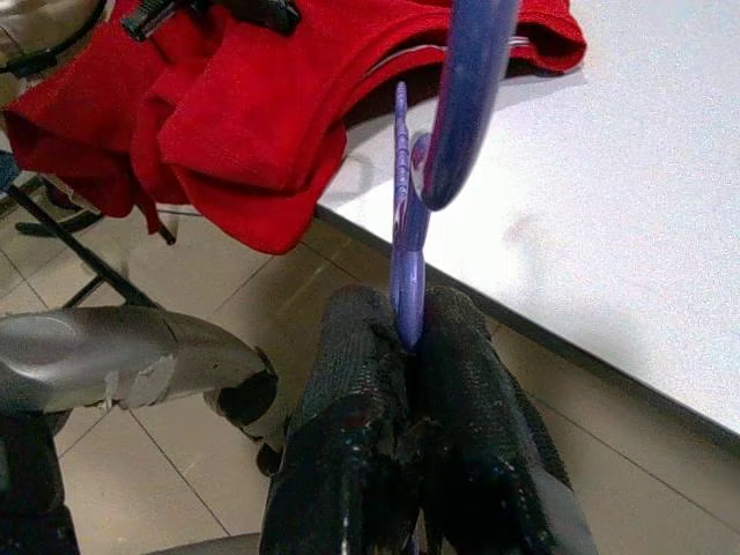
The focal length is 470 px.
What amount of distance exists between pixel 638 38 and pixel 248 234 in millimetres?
286

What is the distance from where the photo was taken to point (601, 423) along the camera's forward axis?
2.659ft

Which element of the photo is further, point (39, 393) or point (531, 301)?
point (39, 393)

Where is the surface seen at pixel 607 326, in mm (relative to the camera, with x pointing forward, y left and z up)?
(206, -104, -23)

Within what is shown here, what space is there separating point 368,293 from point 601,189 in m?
0.210

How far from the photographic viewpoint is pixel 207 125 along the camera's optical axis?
25.9 centimetres

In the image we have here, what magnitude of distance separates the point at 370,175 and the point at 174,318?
13.34 inches

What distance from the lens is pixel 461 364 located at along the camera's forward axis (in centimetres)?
6.7

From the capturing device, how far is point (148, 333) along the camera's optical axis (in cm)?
47.1

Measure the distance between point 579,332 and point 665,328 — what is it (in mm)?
35

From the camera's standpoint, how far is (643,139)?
26.0 cm

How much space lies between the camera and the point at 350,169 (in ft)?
0.943

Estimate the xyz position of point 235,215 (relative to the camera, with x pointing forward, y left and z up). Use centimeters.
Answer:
(27.9, 8.1, 3.5)

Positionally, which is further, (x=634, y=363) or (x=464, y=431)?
(x=634, y=363)

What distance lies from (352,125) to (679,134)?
19.0 centimetres

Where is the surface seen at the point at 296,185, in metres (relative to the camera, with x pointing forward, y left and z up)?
(0.269, 0.043, 0.051)

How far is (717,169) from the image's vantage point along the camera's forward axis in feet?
0.787

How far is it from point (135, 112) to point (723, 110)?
0.359 meters

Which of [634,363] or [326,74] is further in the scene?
[326,74]

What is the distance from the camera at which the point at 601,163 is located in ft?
0.841

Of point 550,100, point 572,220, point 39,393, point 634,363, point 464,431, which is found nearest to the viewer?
point 464,431

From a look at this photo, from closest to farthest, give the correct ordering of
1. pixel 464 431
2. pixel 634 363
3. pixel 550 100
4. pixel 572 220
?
pixel 464 431 → pixel 634 363 → pixel 572 220 → pixel 550 100

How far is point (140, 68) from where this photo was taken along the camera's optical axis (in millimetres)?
315
